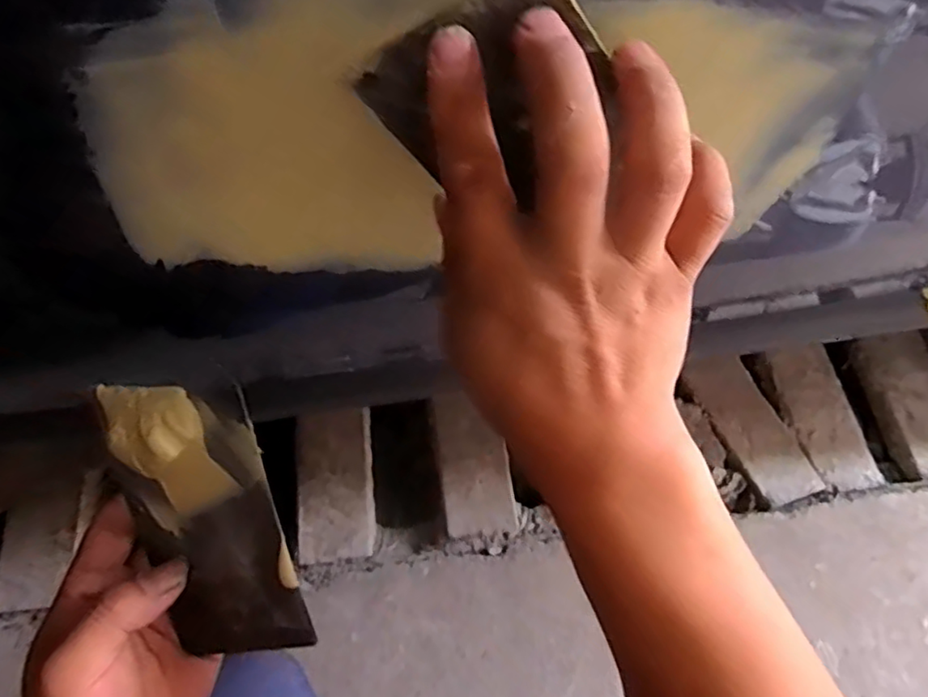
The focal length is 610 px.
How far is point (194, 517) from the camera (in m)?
0.26
